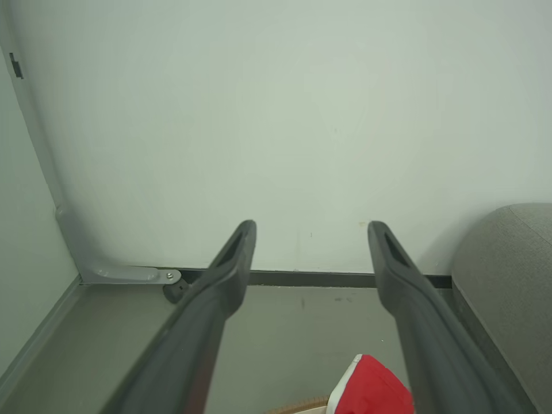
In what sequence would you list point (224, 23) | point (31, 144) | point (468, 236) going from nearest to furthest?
point (224, 23)
point (31, 144)
point (468, 236)

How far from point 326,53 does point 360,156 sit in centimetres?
19.9

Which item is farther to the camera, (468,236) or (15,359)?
(468,236)

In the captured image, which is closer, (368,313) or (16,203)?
(16,203)

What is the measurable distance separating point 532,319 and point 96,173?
861 millimetres

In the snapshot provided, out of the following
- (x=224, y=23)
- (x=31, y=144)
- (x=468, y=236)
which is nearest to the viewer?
(x=224, y=23)

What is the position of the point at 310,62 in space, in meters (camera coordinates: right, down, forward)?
(0.060, -0.249, 0.485)

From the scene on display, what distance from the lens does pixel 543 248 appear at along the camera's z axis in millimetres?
427

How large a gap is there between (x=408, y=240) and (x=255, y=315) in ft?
1.38

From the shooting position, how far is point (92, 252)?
65.9cm

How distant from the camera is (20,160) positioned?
19.81 inches

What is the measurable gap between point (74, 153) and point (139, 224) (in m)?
0.18

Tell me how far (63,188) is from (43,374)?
0.36 m

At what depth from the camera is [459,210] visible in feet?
2.02

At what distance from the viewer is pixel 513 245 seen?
0.47 m

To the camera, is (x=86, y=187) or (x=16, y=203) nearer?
(x=16, y=203)

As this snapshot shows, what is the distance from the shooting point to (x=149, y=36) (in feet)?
1.57

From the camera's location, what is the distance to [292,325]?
0.64 meters

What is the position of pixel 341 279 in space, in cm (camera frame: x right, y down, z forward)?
(17.6, 19.7, 73.1)

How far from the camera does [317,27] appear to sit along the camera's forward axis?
45.8 centimetres

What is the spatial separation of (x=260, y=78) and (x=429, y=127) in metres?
0.34

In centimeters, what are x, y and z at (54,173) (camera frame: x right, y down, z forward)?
(-42.1, -6.3, 57.3)

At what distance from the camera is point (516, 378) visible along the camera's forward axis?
1.379ft
